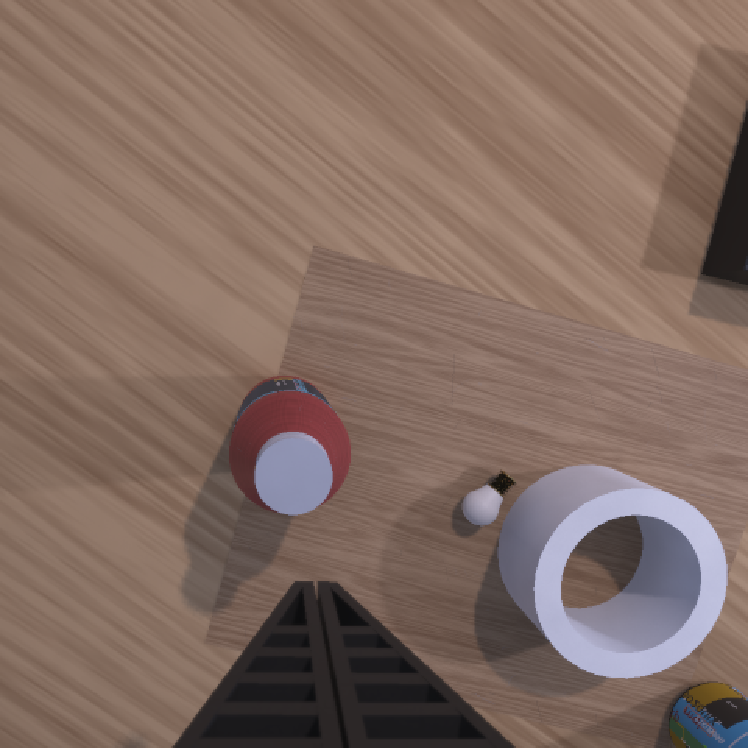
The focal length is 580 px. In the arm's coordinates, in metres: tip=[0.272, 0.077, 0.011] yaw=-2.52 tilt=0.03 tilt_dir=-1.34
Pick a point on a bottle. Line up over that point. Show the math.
Bottle: pixel (290, 449)
Spot straight below the gripper: (293, 478)
Offset right in the image ~ -0.001 m
Offset up in the image ~ 0.011 m
Image right, in the arm's axes = (cos(yaw), sin(yaw)) = (cos(-2.52), sin(-2.52)) = (-0.813, -0.582)
Image up, in the arm's axes = (-sin(yaw), cos(yaw)) = (0.582, -0.813)
Move = offset right * image right + offset up * image up = -0.001 * (-0.813, -0.582) + 0.011 * (0.582, -0.813) = (0.007, -0.008) m
Target = tip + move = (0.272, 0.077) + (0.007, -0.008) = (0.279, 0.069) m
Length of the move = sqrt(0.007**2 + (-0.008)**2) = 0.011 m
Lined up to begin with (within 0.02 m)? 0.011 < 0.02, so yes
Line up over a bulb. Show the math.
Bulb: pixel (486, 501)
Spot straight below the gripper: (293, 478)
Offset right in the image ~ 0.116 m
Offset up in the image ~ -0.040 m
Image right, in the arm's axes = (cos(yaw), sin(yaw)) = (cos(-2.52), sin(-2.52)) = (-0.813, -0.582)
Image up, in the arm's axes = (-sin(yaw), cos(yaw)) = (0.582, -0.813)
Move = offset right * image right + offset up * image up = 0.116 * (-0.813, -0.582) + (-0.040) * (0.582, -0.813) = (-0.118, -0.035) m
Target = tip + move = (0.272, 0.077) + (-0.118, -0.035) = (0.154, 0.042) m
Length of the move = sqrt((-0.118)**2 + (-0.035)**2) = 0.123 m
Lined up to begin with (within 0.02 m)? 0.123 >= 0.02, so no
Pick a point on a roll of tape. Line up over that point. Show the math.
Roll of tape: pixel (656, 591)
Spot straight below the gripper: (293, 478)
Offset right in the image ~ 0.218 m
Offset up in the image ~ -0.092 m
Image right, in the arm's axes = (cos(yaw), sin(yaw)) = (cos(-2.52), sin(-2.52)) = (-0.813, -0.582)
Image up, in the arm's axes = (-sin(yaw), cos(yaw)) = (0.582, -0.813)
Move = offset right * image right + offset up * image up = 0.218 * (-0.813, -0.582) + (-0.092) * (0.582, -0.813) = (-0.231, -0.052) m
Target = tip + move = (0.272, 0.077) + (-0.231, -0.052) = (0.041, 0.025) m
Length of the move = sqrt((-0.231)**2 + (-0.052)**2) = 0.237 m
Lined up to begin with (within 0.02 m)? 0.237 >= 0.02, so no
